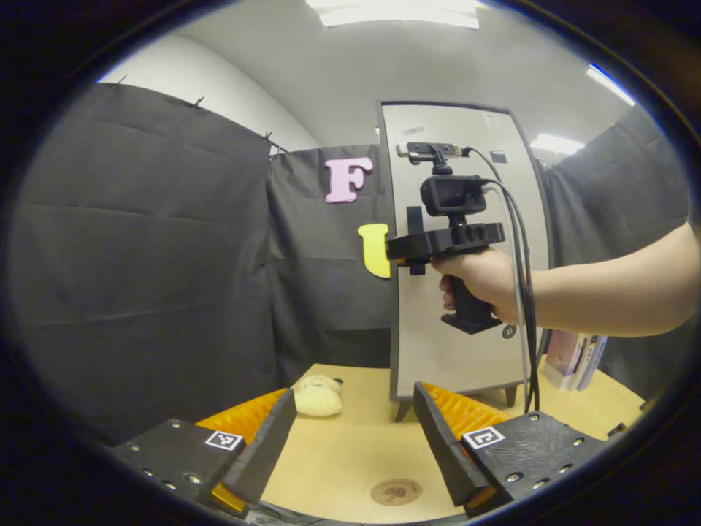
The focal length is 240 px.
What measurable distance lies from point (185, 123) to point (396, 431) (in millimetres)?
1534

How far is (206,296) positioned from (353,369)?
2.358 feet

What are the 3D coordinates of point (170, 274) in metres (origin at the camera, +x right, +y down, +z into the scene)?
(-0.675, 0.044, 0.688)

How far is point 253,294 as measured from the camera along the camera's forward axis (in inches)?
40.85

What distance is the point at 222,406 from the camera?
755mm

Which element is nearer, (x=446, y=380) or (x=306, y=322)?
(x=446, y=380)

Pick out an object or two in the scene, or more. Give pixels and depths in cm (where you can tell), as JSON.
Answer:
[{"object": "tall pale cabinet", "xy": [426, 336], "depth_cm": 46.7}, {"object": "wooden table", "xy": [348, 445]}, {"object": "round brown coaster", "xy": [396, 491]}]

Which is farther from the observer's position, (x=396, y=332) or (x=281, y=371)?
(x=281, y=371)

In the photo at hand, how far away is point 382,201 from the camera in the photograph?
3.865 ft

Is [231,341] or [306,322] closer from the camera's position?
[231,341]

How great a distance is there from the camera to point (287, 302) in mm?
1133

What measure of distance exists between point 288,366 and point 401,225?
106.8cm

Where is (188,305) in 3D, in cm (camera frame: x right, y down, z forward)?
(-63.5, 18.4, 74.7)

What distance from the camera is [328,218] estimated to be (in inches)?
47.14

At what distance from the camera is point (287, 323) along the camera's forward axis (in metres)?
1.130

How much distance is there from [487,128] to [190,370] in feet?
4.450

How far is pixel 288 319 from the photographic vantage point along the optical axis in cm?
113.0

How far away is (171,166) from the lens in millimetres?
663
